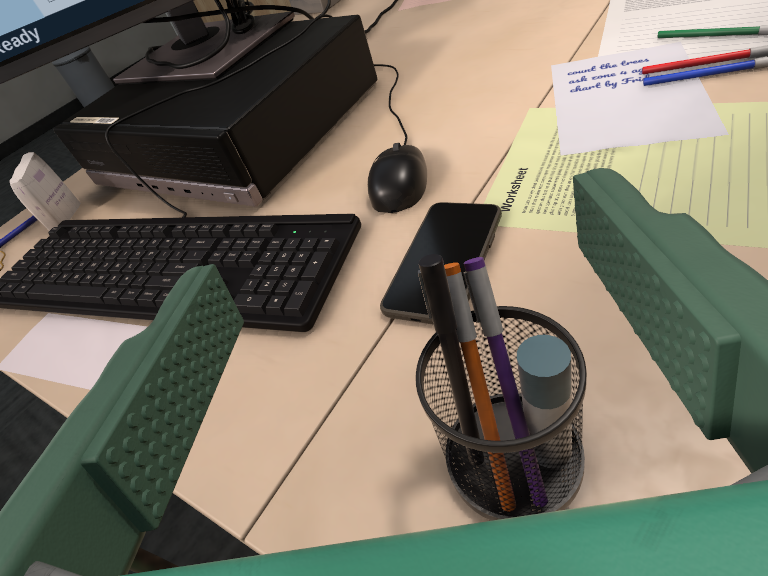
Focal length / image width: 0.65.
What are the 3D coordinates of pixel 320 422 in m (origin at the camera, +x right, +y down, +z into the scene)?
(-0.047, 0.099, 0.374)

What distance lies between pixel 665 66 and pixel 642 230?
0.59m

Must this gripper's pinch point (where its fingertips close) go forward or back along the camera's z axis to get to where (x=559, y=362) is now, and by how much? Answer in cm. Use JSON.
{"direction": "forward", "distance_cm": 9.4}

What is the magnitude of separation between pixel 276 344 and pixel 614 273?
361 millimetres

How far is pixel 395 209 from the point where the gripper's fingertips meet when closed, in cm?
38.3

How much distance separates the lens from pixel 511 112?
23.77 inches

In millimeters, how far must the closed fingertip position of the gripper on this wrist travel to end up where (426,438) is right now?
227

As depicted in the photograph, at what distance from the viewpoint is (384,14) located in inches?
38.36

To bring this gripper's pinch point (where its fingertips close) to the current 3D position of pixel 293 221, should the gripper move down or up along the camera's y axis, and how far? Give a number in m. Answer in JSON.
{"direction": "up", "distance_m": 0.060}

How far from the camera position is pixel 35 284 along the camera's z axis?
0.57 meters

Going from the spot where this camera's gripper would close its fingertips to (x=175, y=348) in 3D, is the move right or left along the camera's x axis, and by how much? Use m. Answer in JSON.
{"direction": "left", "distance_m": 0.052}

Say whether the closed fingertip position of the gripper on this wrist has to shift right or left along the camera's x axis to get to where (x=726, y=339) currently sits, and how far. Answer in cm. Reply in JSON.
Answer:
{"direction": "right", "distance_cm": 4.7}

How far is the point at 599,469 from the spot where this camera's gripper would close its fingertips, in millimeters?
229

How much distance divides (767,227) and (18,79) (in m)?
4.10

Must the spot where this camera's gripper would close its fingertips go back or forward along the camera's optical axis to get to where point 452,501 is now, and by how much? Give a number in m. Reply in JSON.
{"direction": "forward", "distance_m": 0.163}

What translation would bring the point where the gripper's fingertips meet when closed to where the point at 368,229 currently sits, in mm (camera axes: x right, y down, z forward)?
(-18, -50, 373)

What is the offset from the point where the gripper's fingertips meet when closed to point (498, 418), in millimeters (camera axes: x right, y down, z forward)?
(73, 95, 189)

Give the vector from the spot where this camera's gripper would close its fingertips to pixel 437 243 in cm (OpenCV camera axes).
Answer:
(4.6, -3.1, 31.5)

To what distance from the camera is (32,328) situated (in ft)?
1.81

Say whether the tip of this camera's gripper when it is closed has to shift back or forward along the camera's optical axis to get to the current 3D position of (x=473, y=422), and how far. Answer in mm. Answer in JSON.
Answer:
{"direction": "forward", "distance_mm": 150}
